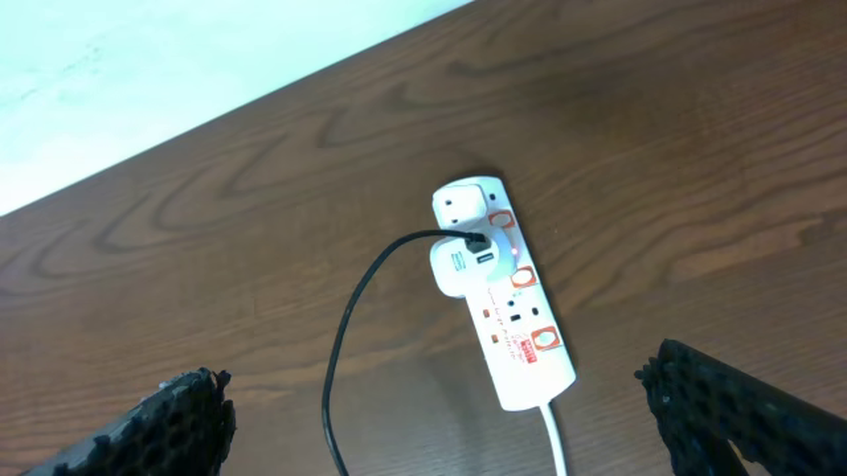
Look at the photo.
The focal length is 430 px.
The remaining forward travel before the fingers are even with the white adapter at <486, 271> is 23.2 centimetres.
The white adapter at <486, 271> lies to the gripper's right.
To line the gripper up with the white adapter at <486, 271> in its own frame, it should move 5.2 centimetres to the right and 9.9 centimetres down.
